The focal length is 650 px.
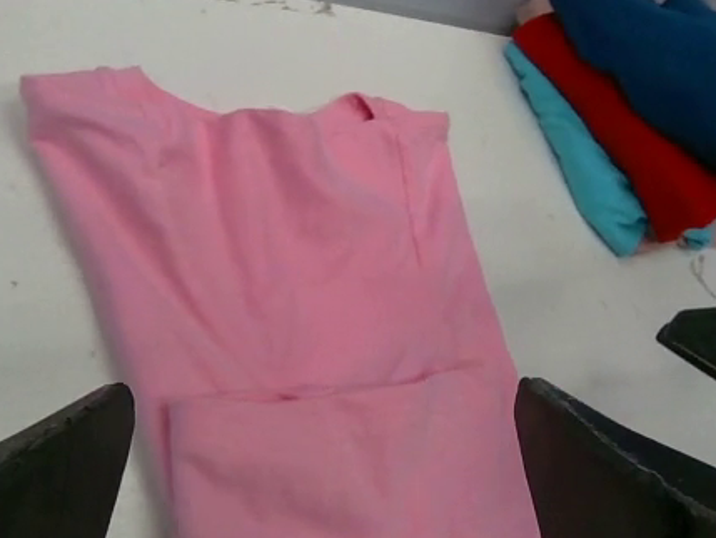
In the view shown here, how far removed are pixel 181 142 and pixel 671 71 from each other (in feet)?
1.250

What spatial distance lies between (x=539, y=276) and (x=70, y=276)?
12.99 inches

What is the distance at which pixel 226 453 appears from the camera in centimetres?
29.1

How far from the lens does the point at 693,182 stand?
517 mm

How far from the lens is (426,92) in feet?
1.669

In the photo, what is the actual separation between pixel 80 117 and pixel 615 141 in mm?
415

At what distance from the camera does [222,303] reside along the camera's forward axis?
1.098 feet

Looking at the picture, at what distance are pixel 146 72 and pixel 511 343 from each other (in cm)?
28.8

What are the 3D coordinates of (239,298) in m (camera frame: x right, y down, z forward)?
(-0.062, 0.015, 0.342)

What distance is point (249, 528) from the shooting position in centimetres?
28.5

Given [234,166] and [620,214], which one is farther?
[620,214]

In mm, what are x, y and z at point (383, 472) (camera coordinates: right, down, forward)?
(13, 106, 339)

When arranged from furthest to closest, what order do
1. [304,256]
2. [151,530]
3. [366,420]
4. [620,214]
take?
[620,214]
[304,256]
[366,420]
[151,530]

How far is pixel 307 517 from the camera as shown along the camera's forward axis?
0.302 meters

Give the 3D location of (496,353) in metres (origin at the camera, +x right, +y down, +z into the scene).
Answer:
(0.091, 0.056, 0.427)

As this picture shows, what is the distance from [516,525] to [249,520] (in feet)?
0.563

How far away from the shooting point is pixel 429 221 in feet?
1.438

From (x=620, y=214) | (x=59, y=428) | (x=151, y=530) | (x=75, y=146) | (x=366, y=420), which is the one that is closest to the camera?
(x=59, y=428)

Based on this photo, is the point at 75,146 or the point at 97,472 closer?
the point at 97,472

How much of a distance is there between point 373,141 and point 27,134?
20.9cm

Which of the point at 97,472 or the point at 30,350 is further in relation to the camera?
the point at 30,350

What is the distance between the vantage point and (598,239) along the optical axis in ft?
1.817

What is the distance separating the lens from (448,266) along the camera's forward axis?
434mm
